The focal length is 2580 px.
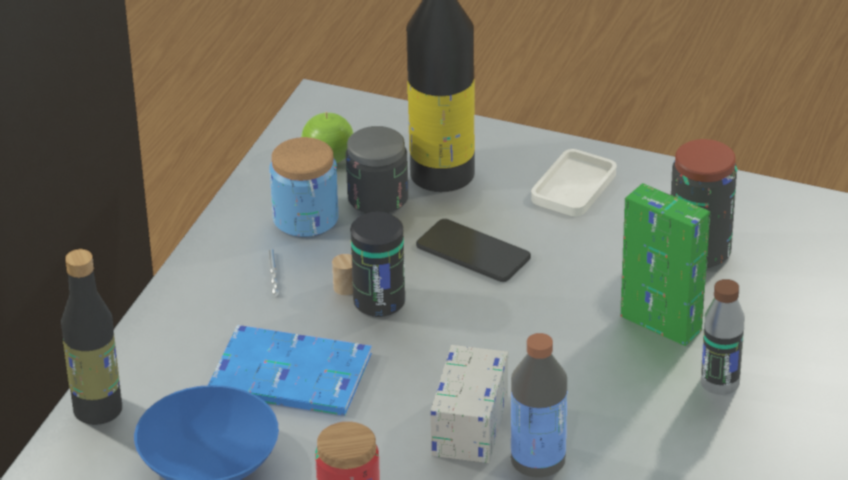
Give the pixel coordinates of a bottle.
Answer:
[723,340]

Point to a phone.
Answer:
(473, 250)

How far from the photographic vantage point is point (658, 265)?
3143 mm

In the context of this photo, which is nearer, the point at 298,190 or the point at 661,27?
the point at 298,190

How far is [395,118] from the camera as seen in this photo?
11.761ft

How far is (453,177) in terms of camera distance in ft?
11.271

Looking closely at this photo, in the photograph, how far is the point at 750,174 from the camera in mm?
3467

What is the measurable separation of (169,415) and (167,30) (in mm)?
1991

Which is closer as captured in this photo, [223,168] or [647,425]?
[647,425]

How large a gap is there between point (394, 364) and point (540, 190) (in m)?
0.398

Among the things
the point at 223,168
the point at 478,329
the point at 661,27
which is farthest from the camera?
the point at 661,27

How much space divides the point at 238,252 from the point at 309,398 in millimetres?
321

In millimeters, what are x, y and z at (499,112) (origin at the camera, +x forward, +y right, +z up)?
(4714, 138, 233)

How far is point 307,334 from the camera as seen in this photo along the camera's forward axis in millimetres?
3217

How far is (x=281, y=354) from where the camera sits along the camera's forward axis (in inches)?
124.74

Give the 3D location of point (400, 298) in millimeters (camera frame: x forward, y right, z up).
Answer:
(3237, -29, -73)

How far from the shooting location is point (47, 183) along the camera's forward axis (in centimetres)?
361.0

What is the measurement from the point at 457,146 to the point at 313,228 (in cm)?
22.2

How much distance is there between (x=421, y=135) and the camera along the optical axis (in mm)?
3401
